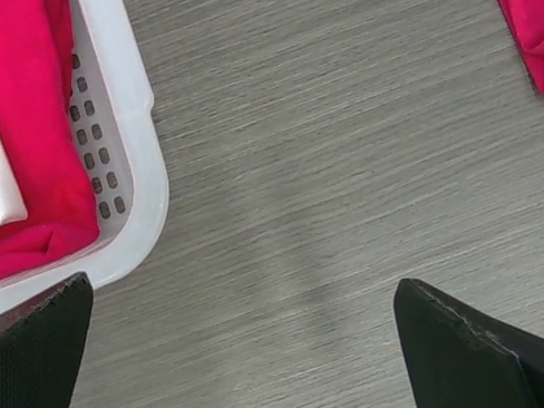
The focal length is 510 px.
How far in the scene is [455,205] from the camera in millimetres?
295

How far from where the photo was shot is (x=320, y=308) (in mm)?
289

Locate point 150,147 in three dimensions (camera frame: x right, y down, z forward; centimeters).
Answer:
(-4.8, -2.2, 19.9)

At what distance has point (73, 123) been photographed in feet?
1.005

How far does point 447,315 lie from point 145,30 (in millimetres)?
272

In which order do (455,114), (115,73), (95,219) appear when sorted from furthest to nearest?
1. (455,114)
2. (95,219)
3. (115,73)

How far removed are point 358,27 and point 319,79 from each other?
40mm

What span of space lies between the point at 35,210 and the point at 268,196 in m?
0.129

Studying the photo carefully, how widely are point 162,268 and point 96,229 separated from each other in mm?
44

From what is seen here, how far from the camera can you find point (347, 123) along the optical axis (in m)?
0.305

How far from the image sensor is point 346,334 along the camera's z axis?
0.939 ft

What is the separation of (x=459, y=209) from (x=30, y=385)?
251 mm

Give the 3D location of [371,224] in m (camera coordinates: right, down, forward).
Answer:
(0.057, 0.012, 0.295)

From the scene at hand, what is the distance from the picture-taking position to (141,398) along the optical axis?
28.4 cm

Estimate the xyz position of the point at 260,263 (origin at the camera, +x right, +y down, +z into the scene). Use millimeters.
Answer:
(-6, 35, 294)

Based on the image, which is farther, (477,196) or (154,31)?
(154,31)

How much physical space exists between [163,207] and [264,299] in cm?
11.5

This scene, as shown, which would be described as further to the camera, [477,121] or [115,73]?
[477,121]

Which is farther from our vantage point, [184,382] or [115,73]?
[184,382]

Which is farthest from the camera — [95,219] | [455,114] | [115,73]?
[455,114]

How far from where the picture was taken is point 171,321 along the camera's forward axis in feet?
0.953

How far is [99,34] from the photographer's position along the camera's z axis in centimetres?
20.6

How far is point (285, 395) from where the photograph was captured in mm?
282
